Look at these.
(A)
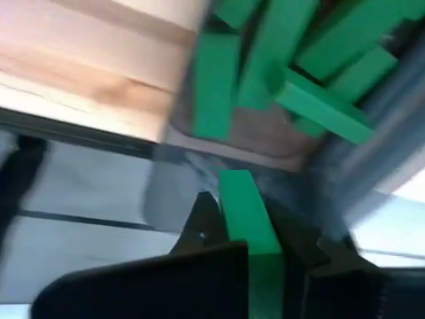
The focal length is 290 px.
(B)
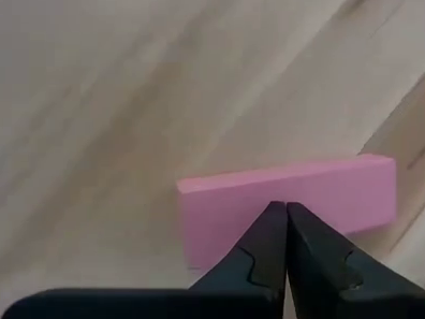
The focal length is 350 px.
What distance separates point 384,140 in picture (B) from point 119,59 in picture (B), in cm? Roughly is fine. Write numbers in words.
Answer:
Eight centimetres.
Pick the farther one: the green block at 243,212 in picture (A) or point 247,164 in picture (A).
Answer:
Point 247,164 in picture (A).
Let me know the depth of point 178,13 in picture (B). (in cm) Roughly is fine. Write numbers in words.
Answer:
Eight centimetres.
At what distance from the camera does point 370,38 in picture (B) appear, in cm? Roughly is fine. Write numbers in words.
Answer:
Nine centimetres.
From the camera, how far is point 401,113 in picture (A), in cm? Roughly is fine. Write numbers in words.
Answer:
Twenty centimetres.
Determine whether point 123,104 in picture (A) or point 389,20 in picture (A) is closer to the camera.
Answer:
Point 389,20 in picture (A).
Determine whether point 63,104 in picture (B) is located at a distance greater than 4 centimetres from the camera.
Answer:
Yep.
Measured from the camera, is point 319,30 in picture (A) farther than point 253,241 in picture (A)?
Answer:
Yep.
